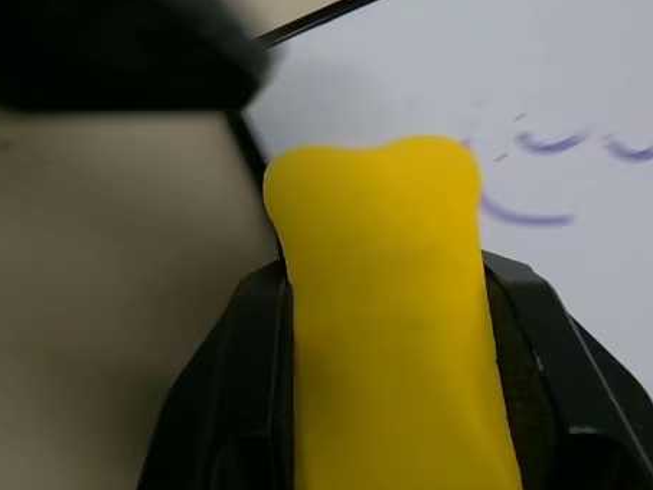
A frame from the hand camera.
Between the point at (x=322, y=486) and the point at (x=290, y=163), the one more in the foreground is the point at (x=322, y=486).
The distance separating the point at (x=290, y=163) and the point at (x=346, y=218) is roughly 1.4 cm.
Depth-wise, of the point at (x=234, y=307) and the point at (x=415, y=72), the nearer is the point at (x=234, y=307).
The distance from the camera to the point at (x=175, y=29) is 7.0 cm.
